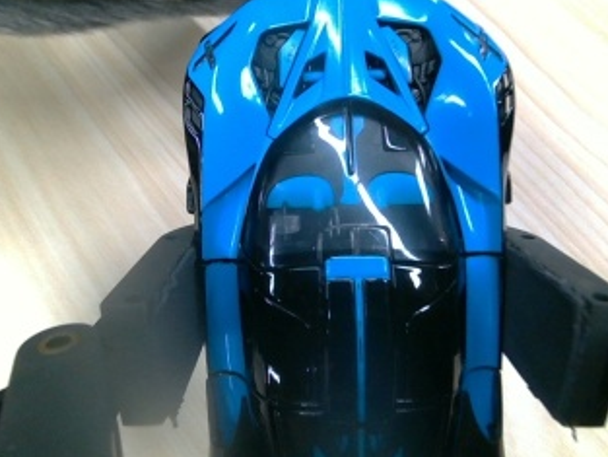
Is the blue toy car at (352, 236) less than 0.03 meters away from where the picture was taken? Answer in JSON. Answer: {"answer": false}
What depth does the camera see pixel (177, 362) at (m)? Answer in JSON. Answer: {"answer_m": 0.072}
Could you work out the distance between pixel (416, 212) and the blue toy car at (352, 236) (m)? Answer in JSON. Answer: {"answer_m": 0.012}
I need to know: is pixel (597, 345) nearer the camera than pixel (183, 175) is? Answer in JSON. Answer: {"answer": true}
